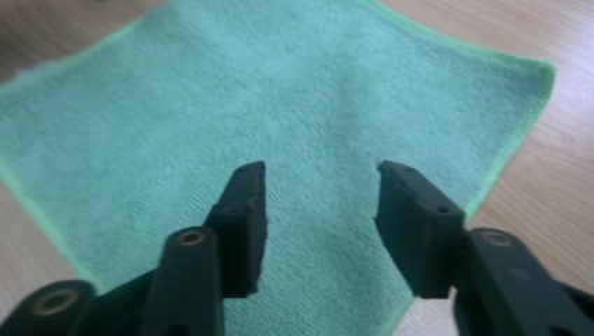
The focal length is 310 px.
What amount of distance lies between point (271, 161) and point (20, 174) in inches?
5.41

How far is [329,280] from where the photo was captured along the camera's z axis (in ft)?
0.47

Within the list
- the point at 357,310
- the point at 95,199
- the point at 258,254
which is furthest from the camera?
the point at 95,199

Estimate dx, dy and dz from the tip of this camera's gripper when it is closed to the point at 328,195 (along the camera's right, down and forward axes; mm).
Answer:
(8, 8, 49)

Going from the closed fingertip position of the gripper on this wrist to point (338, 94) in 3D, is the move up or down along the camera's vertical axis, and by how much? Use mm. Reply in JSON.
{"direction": "up", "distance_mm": 53}

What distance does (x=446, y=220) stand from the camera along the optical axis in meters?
0.07

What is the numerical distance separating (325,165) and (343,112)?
38 millimetres

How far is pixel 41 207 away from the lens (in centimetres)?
15.7

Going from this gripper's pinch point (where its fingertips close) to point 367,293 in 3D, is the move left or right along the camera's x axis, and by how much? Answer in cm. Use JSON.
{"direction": "right", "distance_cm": 2.4}

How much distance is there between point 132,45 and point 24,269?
150 mm

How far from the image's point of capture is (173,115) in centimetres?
18.4

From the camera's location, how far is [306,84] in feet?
0.64

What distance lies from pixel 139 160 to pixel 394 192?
0.465ft

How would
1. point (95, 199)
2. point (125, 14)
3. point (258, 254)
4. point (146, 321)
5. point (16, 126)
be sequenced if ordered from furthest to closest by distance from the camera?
point (125, 14), point (16, 126), point (95, 199), point (258, 254), point (146, 321)

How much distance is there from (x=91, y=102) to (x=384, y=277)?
0.20 m

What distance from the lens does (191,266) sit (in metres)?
0.06

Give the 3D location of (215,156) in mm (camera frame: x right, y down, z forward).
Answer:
(-46, -6, 171)

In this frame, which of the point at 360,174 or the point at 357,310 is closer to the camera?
the point at 357,310

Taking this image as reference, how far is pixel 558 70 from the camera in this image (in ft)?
0.66

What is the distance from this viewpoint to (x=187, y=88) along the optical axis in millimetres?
193

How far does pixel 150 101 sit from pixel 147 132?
0.075 ft

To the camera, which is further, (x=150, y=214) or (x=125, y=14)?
(x=125, y=14)

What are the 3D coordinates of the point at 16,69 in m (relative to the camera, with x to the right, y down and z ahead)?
(-0.185, -0.065, 0.200)

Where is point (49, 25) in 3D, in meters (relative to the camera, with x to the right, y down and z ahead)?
(-0.179, -0.103, 0.219)

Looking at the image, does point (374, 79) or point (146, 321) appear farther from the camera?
point (374, 79)

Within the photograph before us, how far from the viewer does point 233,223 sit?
0.07m

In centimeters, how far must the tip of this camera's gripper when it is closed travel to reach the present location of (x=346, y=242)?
5.1
